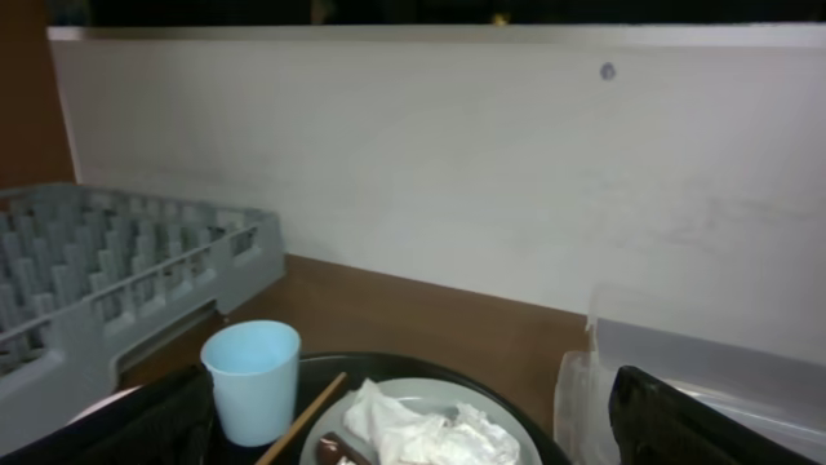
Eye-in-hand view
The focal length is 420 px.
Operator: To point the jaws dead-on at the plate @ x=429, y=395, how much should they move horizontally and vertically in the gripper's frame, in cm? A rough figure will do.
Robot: To center the plate @ x=429, y=395 on the tool axis, the gripper moves 2 centimetres right and 24 centimetres down.
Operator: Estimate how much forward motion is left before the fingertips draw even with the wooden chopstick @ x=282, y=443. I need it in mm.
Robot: It's 173 millimetres.
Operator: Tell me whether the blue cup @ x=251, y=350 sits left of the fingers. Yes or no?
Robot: yes
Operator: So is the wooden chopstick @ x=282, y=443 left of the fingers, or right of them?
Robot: left
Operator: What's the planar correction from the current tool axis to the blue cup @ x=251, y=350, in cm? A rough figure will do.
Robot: To line the gripper up with the blue cup @ x=251, y=350 in its own frame, it should move 14 centimetres left and 18 centimetres down.
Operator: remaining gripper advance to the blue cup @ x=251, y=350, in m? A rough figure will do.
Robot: That'd be 0.22 metres.
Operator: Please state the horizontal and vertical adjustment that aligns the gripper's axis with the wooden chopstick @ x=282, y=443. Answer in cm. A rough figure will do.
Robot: It's 11 centimetres left and 24 centimetres down in the gripper's frame.
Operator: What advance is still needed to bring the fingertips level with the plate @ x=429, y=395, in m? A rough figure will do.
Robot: 0.23 metres forward.
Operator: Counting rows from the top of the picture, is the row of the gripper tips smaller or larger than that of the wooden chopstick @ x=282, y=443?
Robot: The row number is smaller for the gripper tips.
